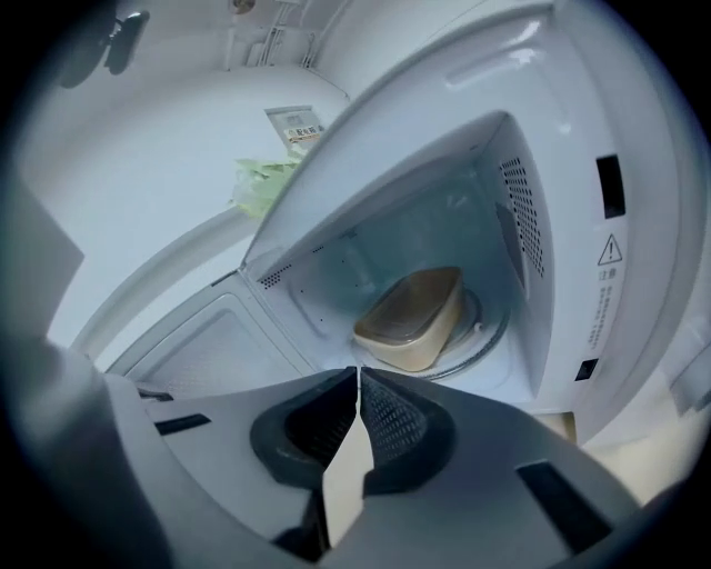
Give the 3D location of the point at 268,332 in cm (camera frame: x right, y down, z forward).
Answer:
(-13.6, 6.9, 22.9)

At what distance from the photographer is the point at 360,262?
401 millimetres

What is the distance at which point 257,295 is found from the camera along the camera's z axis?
0.225m

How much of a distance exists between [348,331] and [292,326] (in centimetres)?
11.4

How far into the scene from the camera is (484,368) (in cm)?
13.3

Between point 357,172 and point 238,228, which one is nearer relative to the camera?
point 357,172

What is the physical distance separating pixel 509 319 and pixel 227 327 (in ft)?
1.190

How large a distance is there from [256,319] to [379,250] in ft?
0.963

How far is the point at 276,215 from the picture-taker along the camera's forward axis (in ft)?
0.392

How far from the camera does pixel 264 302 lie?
0.231m

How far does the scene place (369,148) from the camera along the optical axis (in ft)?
0.205

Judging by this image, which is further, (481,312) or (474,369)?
(481,312)

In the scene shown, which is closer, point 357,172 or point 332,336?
point 357,172

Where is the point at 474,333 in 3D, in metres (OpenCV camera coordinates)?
(0.140, 0.057, 0.176)

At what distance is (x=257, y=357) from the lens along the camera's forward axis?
0.222m

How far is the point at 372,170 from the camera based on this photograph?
6.9cm

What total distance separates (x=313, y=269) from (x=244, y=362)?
19.5 centimetres
